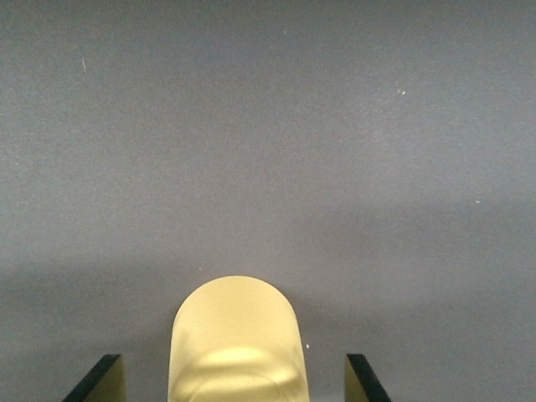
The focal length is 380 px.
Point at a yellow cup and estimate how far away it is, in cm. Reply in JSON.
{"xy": [239, 394], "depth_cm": 14.3}
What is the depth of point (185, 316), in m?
0.196
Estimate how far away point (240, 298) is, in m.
0.195
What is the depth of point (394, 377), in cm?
23.9
